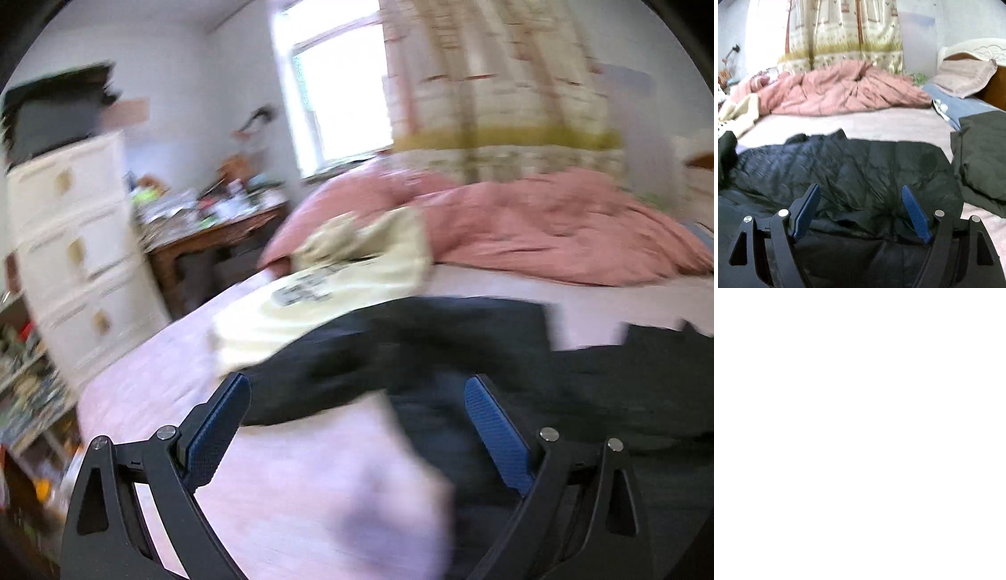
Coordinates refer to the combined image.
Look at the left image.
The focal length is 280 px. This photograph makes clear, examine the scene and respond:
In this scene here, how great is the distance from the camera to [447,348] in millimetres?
289

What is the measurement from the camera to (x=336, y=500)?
0.19m

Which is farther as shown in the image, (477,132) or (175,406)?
(477,132)

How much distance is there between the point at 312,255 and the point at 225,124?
172.4 centimetres

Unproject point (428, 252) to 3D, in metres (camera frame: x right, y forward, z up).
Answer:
(0.175, 0.647, 0.111)

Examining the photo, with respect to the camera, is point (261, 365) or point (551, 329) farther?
point (261, 365)

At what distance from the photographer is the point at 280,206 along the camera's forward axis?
1554 millimetres

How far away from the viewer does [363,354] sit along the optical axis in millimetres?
354

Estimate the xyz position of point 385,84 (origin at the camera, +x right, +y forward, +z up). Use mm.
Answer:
(142, 1019, 1022)

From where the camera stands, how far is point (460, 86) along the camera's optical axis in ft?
2.92

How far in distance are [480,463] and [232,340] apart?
0.43 metres

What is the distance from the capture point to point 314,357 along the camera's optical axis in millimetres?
340

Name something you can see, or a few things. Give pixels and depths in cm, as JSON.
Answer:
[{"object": "cream sweatshirt", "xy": [331, 290], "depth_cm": 50.1}]

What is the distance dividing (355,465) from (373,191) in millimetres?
625

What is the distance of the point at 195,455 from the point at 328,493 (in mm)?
194

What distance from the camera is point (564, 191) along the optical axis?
56.5cm

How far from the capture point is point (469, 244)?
65.6 centimetres

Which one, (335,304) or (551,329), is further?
(335,304)
